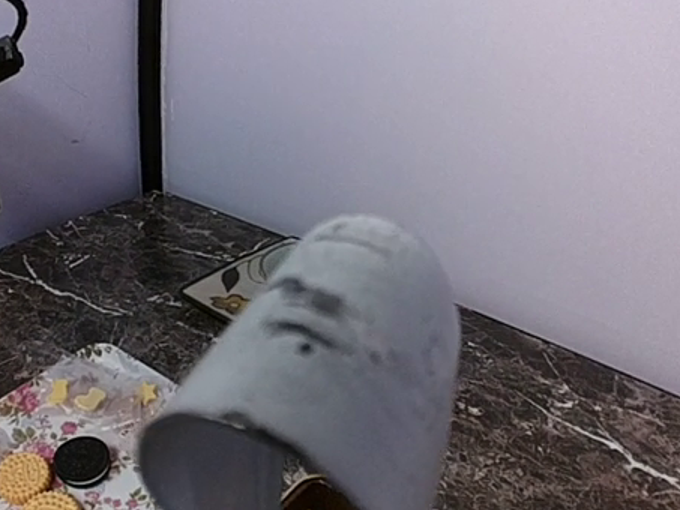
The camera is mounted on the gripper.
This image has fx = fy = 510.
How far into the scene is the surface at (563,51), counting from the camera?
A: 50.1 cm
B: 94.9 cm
A

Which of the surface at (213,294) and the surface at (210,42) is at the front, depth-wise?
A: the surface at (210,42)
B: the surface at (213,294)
B

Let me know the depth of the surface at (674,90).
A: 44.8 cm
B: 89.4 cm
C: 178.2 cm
A

